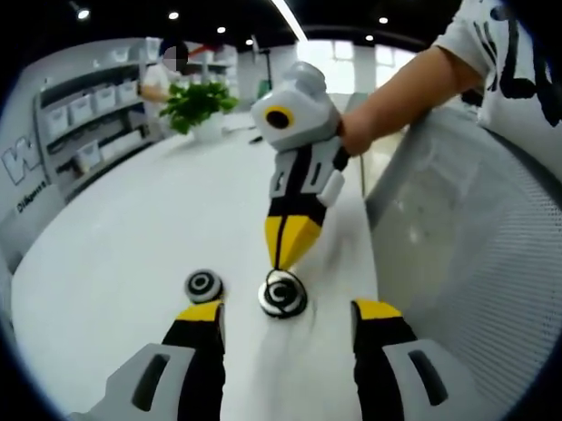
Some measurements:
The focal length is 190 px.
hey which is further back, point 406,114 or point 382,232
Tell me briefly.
It would be point 382,232.
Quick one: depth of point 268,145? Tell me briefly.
Roughly 24.7 in.
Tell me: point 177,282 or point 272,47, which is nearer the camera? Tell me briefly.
Point 177,282.
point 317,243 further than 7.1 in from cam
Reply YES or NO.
YES
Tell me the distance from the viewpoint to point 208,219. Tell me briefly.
The camera is 12.0 in from point 208,219.
